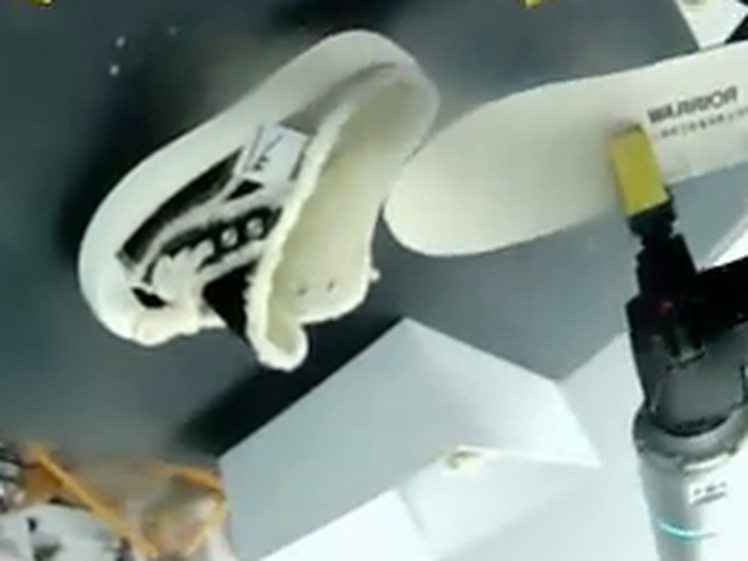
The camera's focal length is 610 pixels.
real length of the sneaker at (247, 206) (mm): 236
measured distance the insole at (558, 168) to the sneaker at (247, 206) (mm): 164
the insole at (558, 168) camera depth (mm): 288
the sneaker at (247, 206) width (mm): 141
